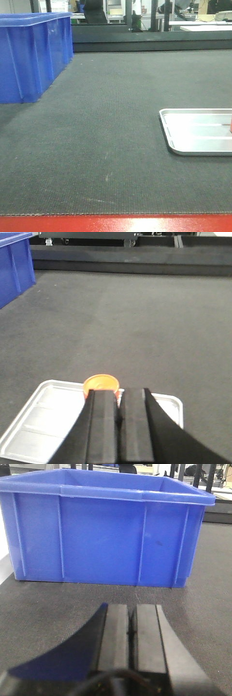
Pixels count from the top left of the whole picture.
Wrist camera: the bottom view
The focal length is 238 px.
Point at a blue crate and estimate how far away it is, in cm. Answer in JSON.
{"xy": [102, 531], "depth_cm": 39.0}
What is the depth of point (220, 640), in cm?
32.1
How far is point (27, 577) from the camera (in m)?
0.427
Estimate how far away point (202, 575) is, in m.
0.515
